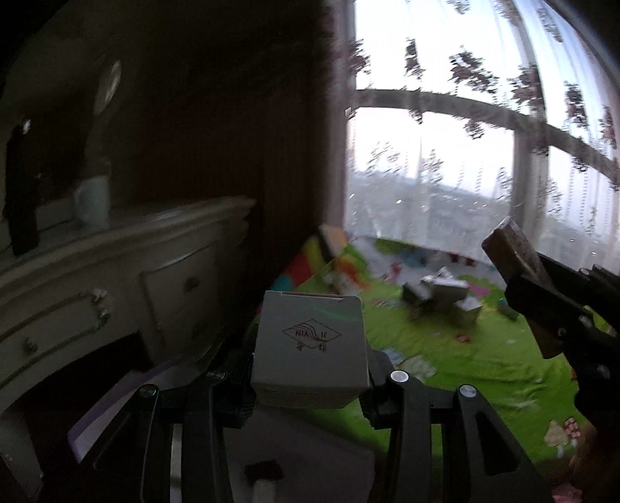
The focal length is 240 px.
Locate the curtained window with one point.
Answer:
[465,154]

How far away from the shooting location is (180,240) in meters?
0.423

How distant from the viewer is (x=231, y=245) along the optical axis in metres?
0.575

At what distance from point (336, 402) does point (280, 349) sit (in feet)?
0.114

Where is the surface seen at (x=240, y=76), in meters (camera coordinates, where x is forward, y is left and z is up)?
(0.487, 0.181, 0.530)

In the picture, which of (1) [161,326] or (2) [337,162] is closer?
(1) [161,326]

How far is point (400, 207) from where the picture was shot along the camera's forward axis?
73.0cm

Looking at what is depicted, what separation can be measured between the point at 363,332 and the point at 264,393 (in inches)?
1.78

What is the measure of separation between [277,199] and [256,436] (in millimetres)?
512

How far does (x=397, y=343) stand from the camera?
14.72 inches

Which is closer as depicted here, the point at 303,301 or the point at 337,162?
the point at 303,301

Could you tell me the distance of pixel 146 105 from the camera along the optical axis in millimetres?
548

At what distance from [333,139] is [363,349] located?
1.823 ft

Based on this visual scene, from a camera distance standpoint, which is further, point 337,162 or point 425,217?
point 425,217

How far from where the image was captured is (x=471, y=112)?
0.477m

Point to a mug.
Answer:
[92,201]

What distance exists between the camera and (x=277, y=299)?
9.9cm

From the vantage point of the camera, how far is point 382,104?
0.626m

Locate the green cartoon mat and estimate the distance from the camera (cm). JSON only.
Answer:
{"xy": [465, 367], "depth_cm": 30.0}

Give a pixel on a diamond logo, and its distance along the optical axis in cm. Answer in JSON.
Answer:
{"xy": [310, 340], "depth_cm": 8.7}

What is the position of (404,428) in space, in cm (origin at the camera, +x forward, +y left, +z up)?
(5.3, -2.9, -4.7)
